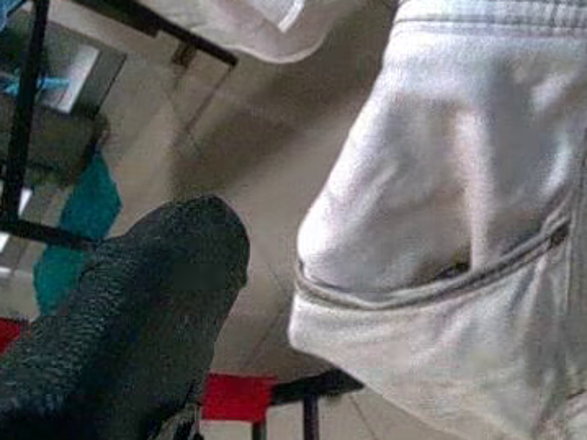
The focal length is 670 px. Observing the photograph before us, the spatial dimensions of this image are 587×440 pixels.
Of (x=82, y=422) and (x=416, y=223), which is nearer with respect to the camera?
(x=82, y=422)

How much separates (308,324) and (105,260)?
14.7 cm

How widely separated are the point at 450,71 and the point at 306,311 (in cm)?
9.2

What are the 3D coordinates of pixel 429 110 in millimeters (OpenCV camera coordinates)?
(36, -29, 170)

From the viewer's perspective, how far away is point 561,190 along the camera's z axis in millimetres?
190

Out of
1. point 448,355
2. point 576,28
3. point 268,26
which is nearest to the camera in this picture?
point 576,28

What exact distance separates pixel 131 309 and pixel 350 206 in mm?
125

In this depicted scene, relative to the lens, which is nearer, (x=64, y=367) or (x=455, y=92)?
(x=64, y=367)

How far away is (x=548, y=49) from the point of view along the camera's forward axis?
159 mm

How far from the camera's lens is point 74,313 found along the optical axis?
0.228 ft

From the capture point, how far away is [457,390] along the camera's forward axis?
0.231 meters

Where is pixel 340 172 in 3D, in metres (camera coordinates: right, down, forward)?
(0.014, -0.013, 0.188)

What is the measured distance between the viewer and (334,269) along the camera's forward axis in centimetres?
20.4

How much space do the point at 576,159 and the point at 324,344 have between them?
103 mm

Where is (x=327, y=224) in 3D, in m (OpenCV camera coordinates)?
(0.010, 0.002, 0.195)

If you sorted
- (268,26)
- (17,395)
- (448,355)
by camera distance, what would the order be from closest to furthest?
(17,395), (448,355), (268,26)

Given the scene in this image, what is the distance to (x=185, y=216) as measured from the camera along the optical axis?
92 mm

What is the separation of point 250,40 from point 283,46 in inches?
1.27

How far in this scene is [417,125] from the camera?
17.3 centimetres

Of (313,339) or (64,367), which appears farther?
(313,339)

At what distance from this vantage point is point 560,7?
0.152 meters

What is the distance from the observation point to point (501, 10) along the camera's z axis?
15.4 centimetres
